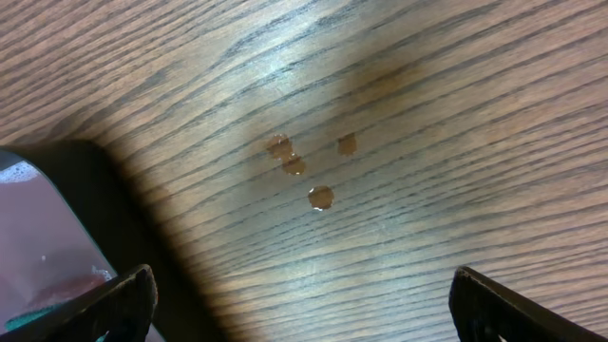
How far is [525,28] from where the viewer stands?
0.419 feet

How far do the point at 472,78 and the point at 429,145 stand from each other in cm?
3.5

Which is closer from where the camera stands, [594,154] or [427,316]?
[594,154]

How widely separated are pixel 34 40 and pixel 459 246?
0.239 m

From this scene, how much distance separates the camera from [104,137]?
16.3cm

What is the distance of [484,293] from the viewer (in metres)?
0.078

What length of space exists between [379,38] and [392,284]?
13.3 centimetres

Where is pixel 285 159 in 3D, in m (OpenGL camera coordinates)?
(-0.008, 0.005, -0.157)

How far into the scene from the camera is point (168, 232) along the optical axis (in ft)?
0.589

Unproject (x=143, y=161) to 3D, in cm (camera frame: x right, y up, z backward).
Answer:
(-8.5, 0.5, -16.5)

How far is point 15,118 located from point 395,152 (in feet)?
0.658

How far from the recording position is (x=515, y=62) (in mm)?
132

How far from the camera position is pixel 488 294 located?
0.076m

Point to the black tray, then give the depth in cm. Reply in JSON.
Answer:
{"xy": [104, 209], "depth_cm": 14.7}

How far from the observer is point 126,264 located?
147mm

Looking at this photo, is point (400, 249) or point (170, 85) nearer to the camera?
point (170, 85)

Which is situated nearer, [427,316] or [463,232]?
[463,232]

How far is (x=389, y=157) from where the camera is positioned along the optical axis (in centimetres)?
15.2
